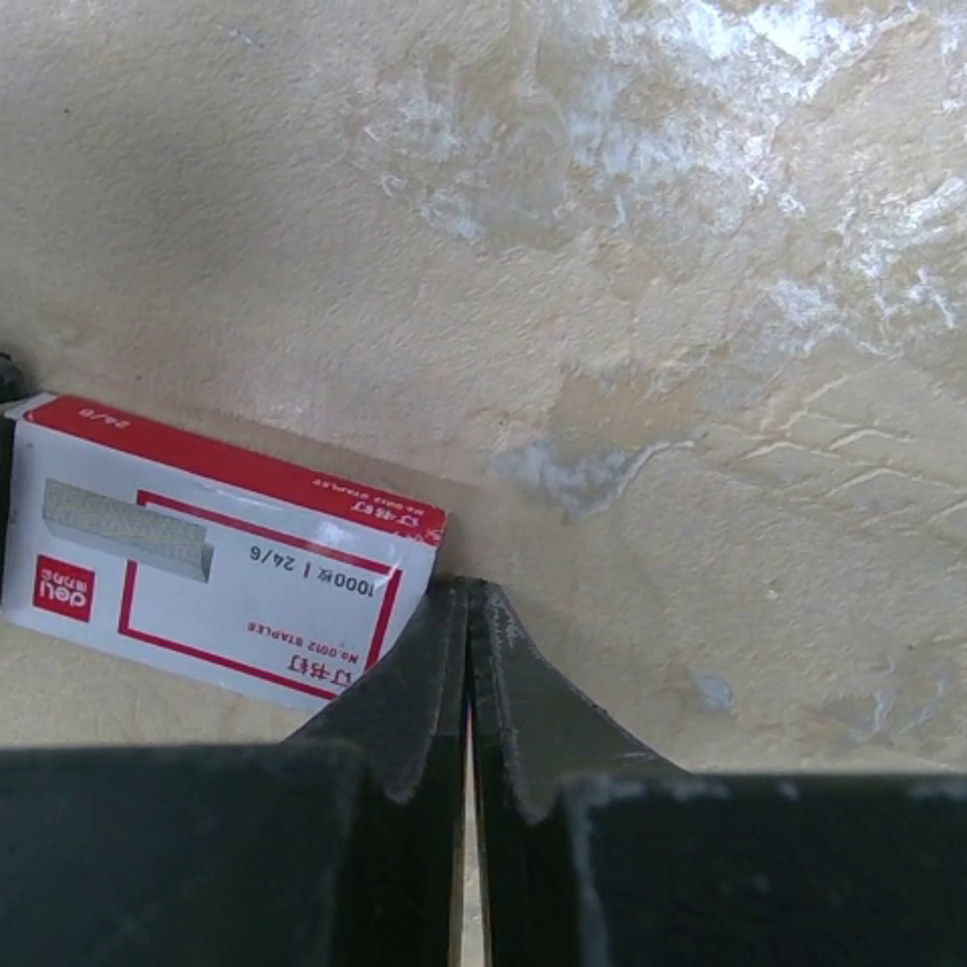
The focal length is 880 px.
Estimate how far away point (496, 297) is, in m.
0.134
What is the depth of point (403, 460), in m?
0.144
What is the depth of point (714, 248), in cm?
12.8
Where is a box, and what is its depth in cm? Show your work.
Location: (214, 563)
Opposite edges: (158, 668), (227, 443)
Apparent size = √((227 - 158)² + (668 - 443)²) = 235 px
Actual size ≈ 4.0 cm
Distance from the camera = focal length · actual size / apparent size = 880 · 4.0 / 235 = 15.0 cm
